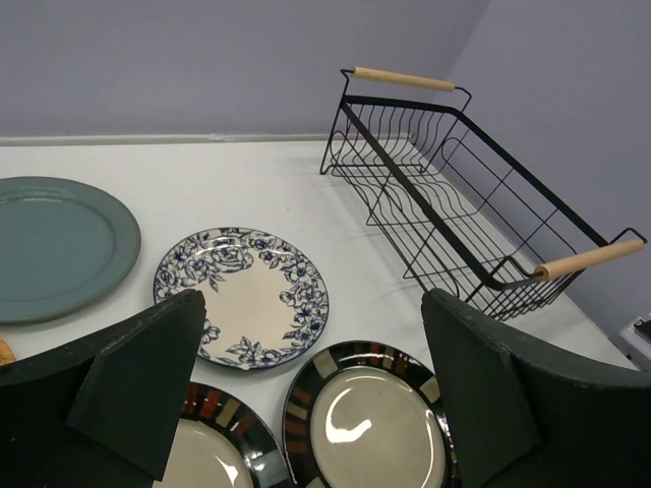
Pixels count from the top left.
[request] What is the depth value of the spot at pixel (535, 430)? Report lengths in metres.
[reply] 0.068
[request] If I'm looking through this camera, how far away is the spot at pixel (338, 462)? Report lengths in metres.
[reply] 0.409
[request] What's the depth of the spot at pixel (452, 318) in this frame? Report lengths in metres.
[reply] 0.113
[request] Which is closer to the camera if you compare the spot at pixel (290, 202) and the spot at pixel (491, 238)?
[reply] spot at pixel (290, 202)
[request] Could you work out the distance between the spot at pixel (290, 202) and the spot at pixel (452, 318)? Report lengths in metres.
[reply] 0.579
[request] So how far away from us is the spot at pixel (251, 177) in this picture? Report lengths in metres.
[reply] 0.689
